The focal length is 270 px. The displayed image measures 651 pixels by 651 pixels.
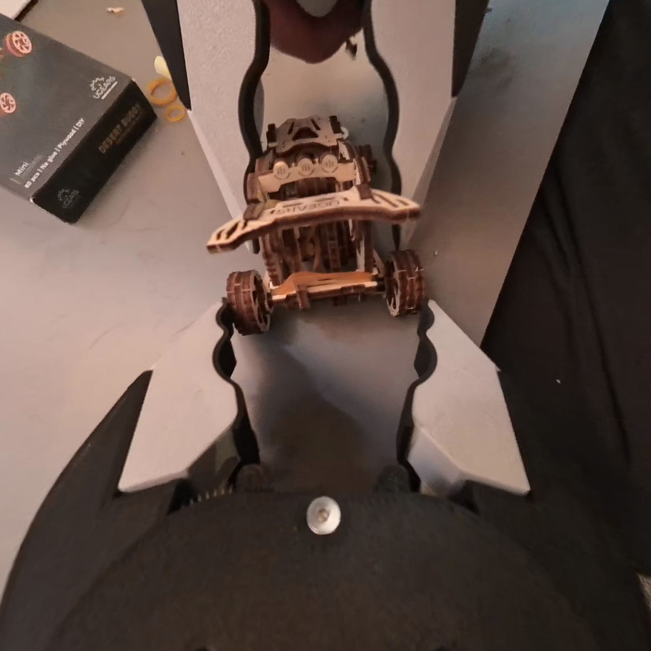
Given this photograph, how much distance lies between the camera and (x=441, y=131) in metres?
0.10

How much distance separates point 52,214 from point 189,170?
0.267ft

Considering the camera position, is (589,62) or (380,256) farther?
(589,62)

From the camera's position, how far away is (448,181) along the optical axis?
166mm

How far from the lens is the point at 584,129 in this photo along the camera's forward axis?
0.17 m

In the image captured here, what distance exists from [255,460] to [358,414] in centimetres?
5.7

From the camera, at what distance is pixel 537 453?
0.06 metres

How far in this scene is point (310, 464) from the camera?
13.7 cm

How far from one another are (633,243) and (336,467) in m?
0.20

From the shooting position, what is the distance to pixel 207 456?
6.3cm

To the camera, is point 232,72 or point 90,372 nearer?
point 232,72

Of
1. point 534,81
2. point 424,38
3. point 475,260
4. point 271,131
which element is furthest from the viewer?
point 534,81

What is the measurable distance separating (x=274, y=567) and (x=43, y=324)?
196 mm

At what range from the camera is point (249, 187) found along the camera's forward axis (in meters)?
0.10

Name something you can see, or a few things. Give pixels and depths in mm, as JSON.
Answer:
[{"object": "black cloth", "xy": [581, 246], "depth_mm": 154}, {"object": "grey table", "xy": [88, 299], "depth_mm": 160}, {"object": "black kit box", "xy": [70, 141], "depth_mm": 153}, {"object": "wooden buggy model", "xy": [317, 218], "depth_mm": 82}]

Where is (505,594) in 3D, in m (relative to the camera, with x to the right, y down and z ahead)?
(0.027, 0.040, 0.041)

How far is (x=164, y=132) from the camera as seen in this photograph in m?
0.18

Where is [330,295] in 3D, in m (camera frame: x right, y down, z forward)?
(0.002, -0.014, 0.125)
